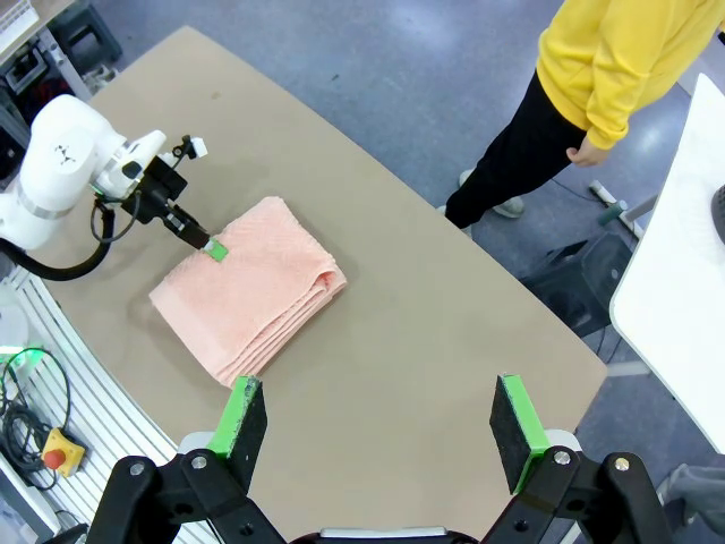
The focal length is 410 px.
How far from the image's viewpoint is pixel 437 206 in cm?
170.4

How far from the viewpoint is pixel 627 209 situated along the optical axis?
1801 mm

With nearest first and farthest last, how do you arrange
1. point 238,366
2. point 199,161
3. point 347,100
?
1. point 238,366
2. point 199,161
3. point 347,100

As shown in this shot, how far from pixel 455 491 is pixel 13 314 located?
1015 mm

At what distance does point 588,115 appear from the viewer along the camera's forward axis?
727 mm

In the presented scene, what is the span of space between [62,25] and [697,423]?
283.8cm

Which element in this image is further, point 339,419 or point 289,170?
point 289,170

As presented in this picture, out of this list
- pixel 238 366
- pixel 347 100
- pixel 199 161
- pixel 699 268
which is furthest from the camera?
pixel 347 100

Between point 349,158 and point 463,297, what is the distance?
1.062 ft

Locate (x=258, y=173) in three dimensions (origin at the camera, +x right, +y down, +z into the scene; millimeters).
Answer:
(-188, -191, 704)

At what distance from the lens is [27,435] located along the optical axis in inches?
25.45

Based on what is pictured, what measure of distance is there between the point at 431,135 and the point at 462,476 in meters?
1.545

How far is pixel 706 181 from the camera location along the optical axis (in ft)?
2.764

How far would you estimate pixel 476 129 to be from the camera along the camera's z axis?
182.7 centimetres

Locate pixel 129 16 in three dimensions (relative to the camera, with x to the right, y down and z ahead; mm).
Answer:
(-1451, -1634, 1867)

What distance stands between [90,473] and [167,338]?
1.363ft

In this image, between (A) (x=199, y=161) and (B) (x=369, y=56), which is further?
(B) (x=369, y=56)

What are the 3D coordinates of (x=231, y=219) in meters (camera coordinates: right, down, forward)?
(-0.229, -0.105, 0.680)

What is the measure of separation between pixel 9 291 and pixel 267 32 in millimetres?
1804

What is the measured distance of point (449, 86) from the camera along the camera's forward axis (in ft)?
6.160

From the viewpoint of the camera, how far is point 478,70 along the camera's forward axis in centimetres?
193.2

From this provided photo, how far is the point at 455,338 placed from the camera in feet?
2.193
